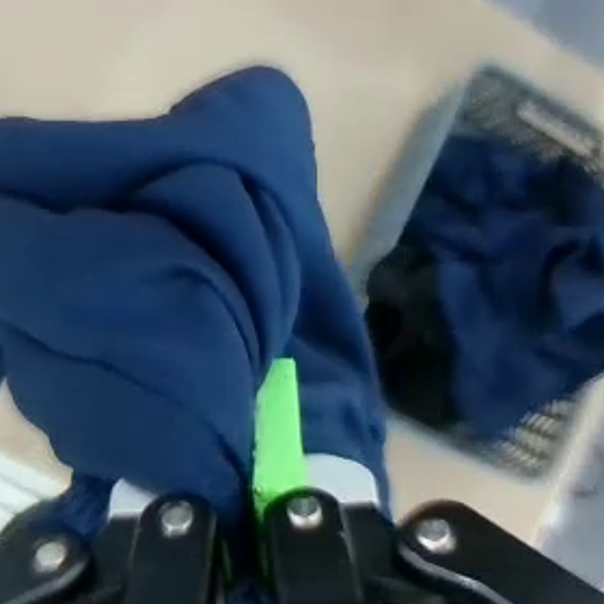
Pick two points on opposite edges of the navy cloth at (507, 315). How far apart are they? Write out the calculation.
Physical span ≈ 24.3 cm
Opposite edges: (445, 426), (588, 172)
Apparent span = √((588 − 445)² + (426 − 172)²) = 291 px
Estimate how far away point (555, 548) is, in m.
1.702
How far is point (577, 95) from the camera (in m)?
0.766
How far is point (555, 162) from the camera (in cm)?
64.7
